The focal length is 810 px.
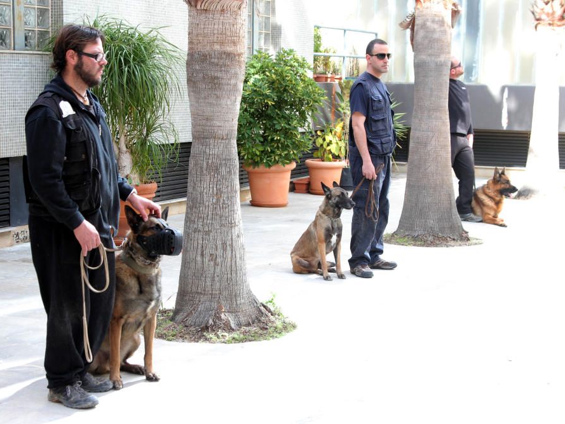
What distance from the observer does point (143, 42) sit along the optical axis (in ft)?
31.7

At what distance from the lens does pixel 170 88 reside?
35.9 feet

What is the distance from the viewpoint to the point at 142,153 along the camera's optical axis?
32.1ft

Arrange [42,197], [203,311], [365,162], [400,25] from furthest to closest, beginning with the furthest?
[400,25] → [365,162] → [203,311] → [42,197]

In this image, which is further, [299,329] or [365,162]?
[365,162]

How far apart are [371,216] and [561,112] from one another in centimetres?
1033

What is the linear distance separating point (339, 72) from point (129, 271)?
1361 centimetres

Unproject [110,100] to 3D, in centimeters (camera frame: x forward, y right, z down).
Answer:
(923, -196, -128)

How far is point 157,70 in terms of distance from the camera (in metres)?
9.70

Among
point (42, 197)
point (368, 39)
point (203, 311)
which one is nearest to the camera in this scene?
point (42, 197)

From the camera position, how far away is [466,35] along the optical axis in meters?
18.5

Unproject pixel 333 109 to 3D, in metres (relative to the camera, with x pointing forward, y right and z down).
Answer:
(15.05, 0.94, -1.90)

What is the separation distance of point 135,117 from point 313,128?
6.20 m

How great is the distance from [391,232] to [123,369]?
617cm

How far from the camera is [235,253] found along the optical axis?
608cm

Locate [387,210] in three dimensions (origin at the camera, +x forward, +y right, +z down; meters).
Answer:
(8.42, 1.09, -0.01)

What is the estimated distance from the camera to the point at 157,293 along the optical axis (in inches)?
189

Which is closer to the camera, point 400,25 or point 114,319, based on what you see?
point 114,319

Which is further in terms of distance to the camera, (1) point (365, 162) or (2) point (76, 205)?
(1) point (365, 162)

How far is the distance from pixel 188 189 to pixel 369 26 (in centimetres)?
1438

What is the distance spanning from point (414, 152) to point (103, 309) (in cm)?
630

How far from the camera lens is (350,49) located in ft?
62.2

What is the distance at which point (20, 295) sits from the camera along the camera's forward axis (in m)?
7.08
